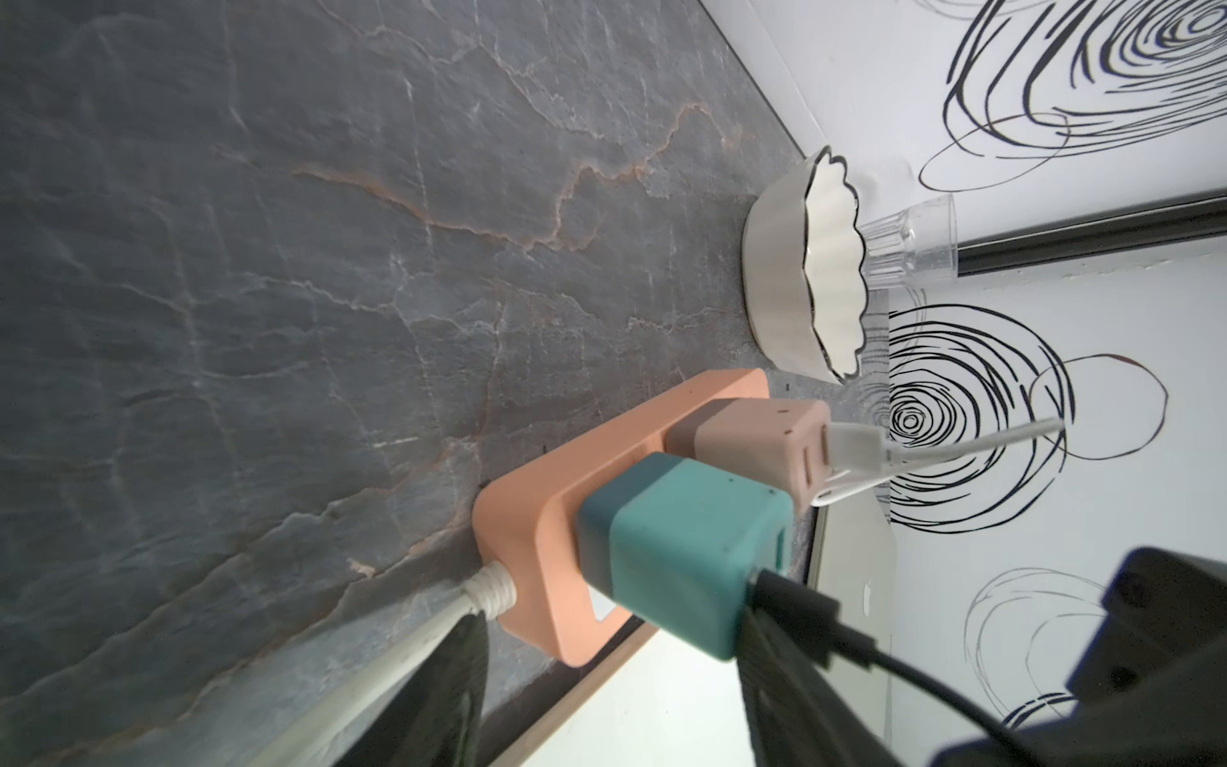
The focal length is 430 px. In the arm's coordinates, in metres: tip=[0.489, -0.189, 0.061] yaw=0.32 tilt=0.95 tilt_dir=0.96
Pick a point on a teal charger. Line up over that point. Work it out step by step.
Teal charger: at (684, 525)
Spot straight below the gripper: (523, 591)
Error right in the image ≈ 0.017 m
Error up in the image ≈ 0.020 m
Image right, in the arm's axes = (cos(yaw), sin(yaw)) = (cos(0.32), sin(0.32)) = (0.949, 0.315)
Image up, in the arm's axes = (-sin(yaw), cos(yaw)) = (-0.315, 0.949)
Move = error right × image right + error up × image up = 0.017 × (0.949, 0.315) + 0.020 × (-0.315, 0.949) = (0.010, 0.024) m
Goal = tip + move = (0.489, -0.189) + (0.010, 0.024) = (0.499, -0.165) m
Length of the move = √(0.010² + 0.024²) = 0.026 m
Already lined up (within 0.02 m)? 0.026 ≥ 0.02, so no
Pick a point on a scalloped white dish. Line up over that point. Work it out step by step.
Scalloped white dish: at (802, 246)
Spot straight below the gripper: (523, 591)
Error right in the image ≈ 0.169 m
Error up in the image ≈ 0.127 m
Image right, in the arm's axes = (cos(yaw), sin(yaw)) = (cos(0.32), sin(0.32)) = (0.949, 0.315)
Image up, in the arm's axes = (-sin(yaw), cos(yaw)) = (-0.315, 0.949)
Move = error right × image right + error up × image up = 0.169 × (0.949, 0.315) + 0.127 × (-0.315, 0.949) = (0.120, 0.174) m
Goal = tip + move = (0.489, -0.189) + (0.120, 0.174) = (0.609, -0.015) m
Length of the move = √(0.120² + 0.174²) = 0.211 m
Already lined up (within 0.02 m)? 0.211 ≥ 0.02, so no
